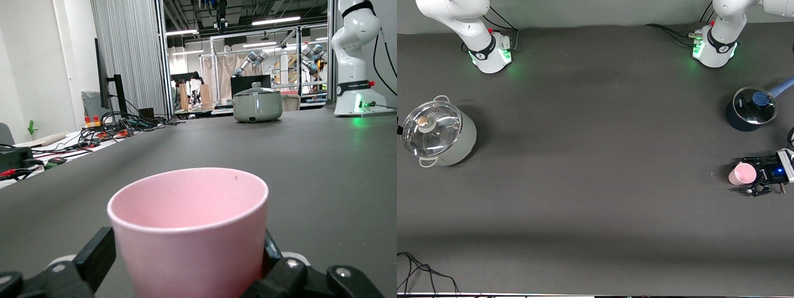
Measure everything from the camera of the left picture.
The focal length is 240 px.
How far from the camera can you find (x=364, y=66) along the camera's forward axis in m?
1.002

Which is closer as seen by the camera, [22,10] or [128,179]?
[128,179]

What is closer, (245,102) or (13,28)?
(245,102)

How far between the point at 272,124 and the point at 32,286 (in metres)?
1.053

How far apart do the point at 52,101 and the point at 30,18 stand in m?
0.835

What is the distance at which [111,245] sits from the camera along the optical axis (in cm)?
14.6

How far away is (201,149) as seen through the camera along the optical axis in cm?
63.6

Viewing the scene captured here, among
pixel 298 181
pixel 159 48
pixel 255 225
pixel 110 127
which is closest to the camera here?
pixel 255 225

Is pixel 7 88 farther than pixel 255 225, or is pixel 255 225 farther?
pixel 7 88

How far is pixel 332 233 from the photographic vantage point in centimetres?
20.8

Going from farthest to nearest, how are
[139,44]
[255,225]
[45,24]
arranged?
1. [139,44]
2. [45,24]
3. [255,225]

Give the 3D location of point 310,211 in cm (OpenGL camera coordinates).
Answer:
(11.5, -6.3, -24.9)

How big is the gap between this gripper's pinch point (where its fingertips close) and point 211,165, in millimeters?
308

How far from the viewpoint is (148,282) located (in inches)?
3.99

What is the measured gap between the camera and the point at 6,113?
96.42 inches

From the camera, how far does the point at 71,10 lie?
8.120 feet

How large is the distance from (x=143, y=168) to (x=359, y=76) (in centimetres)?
100.1

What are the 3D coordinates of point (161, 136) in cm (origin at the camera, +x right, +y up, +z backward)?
(-16.3, 6.4, -100.6)

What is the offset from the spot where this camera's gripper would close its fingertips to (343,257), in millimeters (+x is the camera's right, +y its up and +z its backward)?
(116, -17, -12)

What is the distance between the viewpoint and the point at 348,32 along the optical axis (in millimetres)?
968

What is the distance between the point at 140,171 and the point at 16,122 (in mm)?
2799

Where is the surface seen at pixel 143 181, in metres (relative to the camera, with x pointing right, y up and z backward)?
(-0.033, -0.017, -0.142)

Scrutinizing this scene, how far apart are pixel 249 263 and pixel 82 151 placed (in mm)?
846

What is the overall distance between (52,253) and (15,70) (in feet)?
10.179

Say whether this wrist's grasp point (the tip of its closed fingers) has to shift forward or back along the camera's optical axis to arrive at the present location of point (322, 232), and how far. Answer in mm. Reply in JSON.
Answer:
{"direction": "forward", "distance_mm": 46}

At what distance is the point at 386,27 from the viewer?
100.7 centimetres

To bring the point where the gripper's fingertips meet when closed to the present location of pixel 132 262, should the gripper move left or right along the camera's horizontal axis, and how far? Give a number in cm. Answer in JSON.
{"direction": "left", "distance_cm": 2.0}
